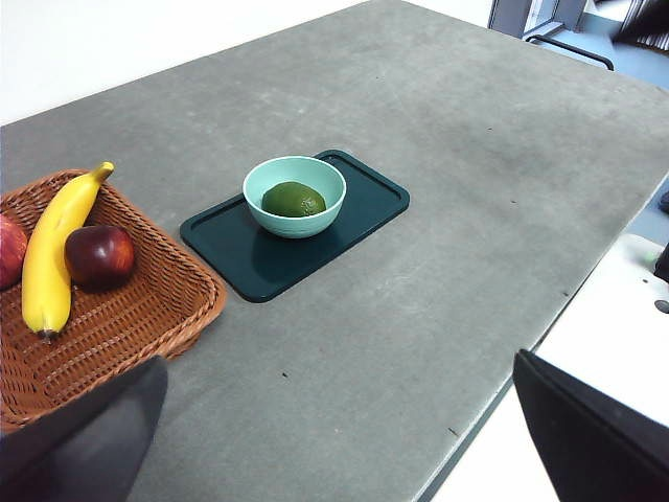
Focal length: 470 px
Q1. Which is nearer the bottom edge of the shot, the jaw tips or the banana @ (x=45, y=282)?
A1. The jaw tips are closer to the bottom edge than the banana @ (x=45, y=282).

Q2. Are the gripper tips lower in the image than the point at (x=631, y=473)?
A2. No.

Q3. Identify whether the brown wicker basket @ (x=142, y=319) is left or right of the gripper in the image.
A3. The answer is left.

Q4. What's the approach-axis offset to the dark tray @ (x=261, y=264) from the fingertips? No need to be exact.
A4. Around 40 cm to go.

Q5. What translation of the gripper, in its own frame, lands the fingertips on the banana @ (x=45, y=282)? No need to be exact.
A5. Measured from the fingertips in the end effector's frame, the banana @ (x=45, y=282) lies 28 cm left, 12 cm down and 31 cm forward.

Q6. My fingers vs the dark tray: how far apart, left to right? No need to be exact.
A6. Looks like 9 cm left.

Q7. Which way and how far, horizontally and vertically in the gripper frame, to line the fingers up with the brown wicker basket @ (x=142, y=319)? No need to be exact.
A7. The gripper should go 20 cm left and 16 cm down.

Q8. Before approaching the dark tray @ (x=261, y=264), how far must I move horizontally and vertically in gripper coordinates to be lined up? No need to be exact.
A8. The in-plane displacement from the gripper axis to the dark tray @ (x=261, y=264) amounts to 9 cm left and 13 cm down.

